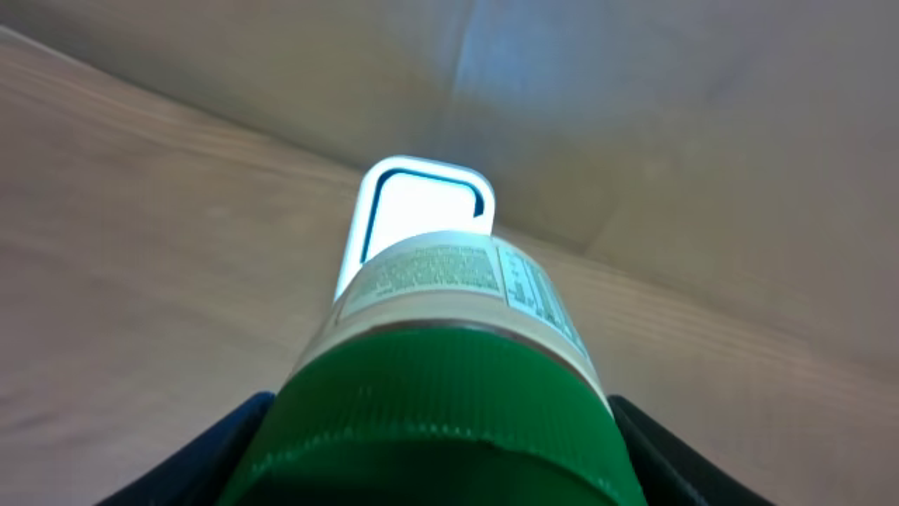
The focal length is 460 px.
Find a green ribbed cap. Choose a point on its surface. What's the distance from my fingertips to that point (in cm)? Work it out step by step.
Where the fingertips would meet: pixel (444, 418), depth ≈ 9.5 cm
Green ribbed cap: pixel (431, 415), depth ≈ 6.0 cm
Forward = object depth - fingertip depth = 6.0 - 9.5 = -3.5 cm
Right of the fingertips ≈ -0.2 cm
Down from the fingertips ≈ -1.3 cm
Total distance = √(forward² + right² + down²) = √((-3.5)² + (-0.2)² + (-1.3)²) = 3.7 cm
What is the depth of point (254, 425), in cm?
7.7
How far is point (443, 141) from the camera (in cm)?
36.3
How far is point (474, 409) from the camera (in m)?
0.061
